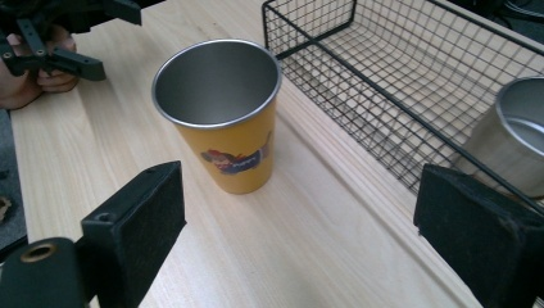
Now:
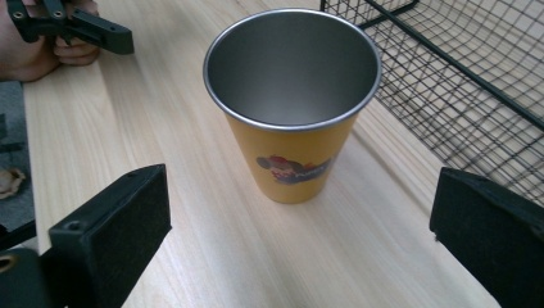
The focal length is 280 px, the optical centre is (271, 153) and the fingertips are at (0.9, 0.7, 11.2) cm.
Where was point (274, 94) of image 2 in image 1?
[212, 103]
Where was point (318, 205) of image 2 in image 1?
[265, 193]
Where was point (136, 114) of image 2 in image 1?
[112, 130]
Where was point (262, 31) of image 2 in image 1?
[197, 58]
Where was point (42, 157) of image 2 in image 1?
[30, 171]
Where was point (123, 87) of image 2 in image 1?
[100, 108]
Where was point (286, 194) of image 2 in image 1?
[234, 184]
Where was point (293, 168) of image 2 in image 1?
[228, 159]
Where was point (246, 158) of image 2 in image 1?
[198, 157]
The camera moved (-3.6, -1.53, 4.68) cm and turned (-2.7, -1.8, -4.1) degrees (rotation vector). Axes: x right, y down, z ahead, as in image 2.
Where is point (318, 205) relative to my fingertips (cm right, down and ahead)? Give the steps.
Same point in image 1: (265, 193)
Lens distortion: small
Without the rotation = (265, 193) rotated by (2.7, 1.8, 4.1) degrees = (271, 179)
Shift in x = 271 - 318 = -47 px
Pixels from centre = 271 - 271 = 0 px
Depth = (focal length × move right - pixels from centre × move ahead) / shift = (280 × (-3.6) - 0 × 4.68) / (-47) = (-1008 - 0) / (-47) = -1008 / (-47) = 21.4 cm
Right of the camera = (x - centre x) × depth / focal length = (318 - 271) × 21.4 / 280 = 3.6 cm
Down from the camera = (y - centre y) × depth / focal length = (205 - 153) × 21.4 / 280 = 4.0 cm
Offset = (right, down, depth) - fingertips = (3.6, 4.0, 21.4) - (0.9, 0.7, 11.2) = (2.7, 3.3, 10.2) cm
If I closed now, would that point be between the fingertips? no
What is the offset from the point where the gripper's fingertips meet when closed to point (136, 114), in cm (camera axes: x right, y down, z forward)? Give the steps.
Same point in image 1: (112, 130)
Lens distortion: small, but the point shifts too little to triangulate reliably
Depth ≈ 27.0 cm
Right of the camera = (x - centre x) × depth / focal length = (136 - 271) × 27.0 / 280 = -13.0 cm
Down from the camera = (y - centre y) × depth / focal length = (114 - 153) × 27.0 / 280 = -3.8 cm
Offset = (right, down, depth) - fingertips = (-13.0, -3.8, 27.0) - (0.9, 0.7, 11.2) = (-13.9, -4.5, 15.8) cm
If I closed now, would that point be between the fingertips? no
